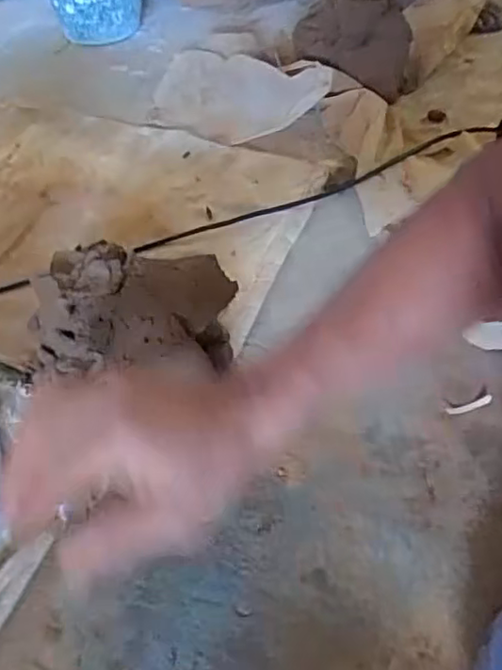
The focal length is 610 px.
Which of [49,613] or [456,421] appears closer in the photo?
[49,613]

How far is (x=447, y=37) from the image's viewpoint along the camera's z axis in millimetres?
1005

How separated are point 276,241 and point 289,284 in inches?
2.63

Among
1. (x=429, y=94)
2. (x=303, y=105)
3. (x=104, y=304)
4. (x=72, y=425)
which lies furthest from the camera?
(x=429, y=94)

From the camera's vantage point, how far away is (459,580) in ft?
1.772

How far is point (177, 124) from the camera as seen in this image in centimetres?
91.8

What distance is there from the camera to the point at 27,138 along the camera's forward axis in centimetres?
90.3

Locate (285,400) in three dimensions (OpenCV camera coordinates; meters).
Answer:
(0.020, 0.037, 0.380)

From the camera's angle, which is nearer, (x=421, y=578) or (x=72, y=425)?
(x=72, y=425)

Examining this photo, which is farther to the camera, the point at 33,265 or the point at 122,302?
the point at 33,265

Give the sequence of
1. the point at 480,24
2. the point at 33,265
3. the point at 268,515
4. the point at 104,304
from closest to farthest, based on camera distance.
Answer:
the point at 104,304 → the point at 268,515 → the point at 33,265 → the point at 480,24

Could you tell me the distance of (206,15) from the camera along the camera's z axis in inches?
46.19

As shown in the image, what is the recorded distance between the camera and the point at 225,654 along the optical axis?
0.505 metres

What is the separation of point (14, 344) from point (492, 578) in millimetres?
516

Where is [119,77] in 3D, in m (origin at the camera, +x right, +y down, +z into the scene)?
(-0.239, -0.468, 1.032)

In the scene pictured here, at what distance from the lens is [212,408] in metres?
0.370

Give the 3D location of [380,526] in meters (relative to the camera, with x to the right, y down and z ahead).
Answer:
(0.108, 0.159, 0.565)

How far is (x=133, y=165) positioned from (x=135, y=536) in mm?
644

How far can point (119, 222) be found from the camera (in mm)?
795

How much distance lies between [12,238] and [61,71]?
42.8 centimetres

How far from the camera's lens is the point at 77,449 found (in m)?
0.342

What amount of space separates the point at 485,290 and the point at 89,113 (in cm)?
77.1

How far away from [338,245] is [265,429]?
1.467 ft
